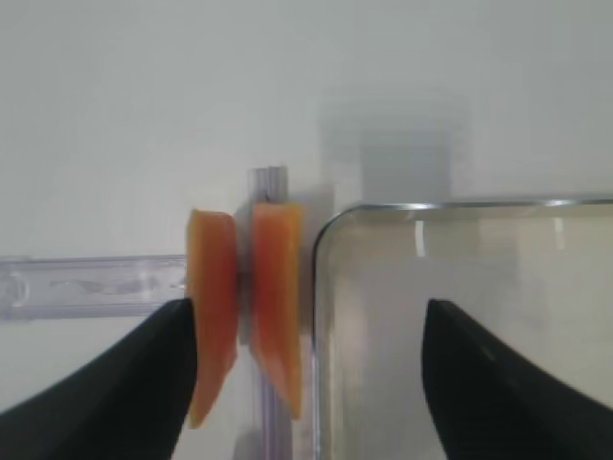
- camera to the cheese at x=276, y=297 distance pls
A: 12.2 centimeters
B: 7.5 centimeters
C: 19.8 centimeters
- C: 19.8 centimeters
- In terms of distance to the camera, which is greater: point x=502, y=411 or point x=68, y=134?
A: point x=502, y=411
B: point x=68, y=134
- B: point x=68, y=134
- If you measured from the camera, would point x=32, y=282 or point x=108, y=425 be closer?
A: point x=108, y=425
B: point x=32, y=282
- A: point x=108, y=425
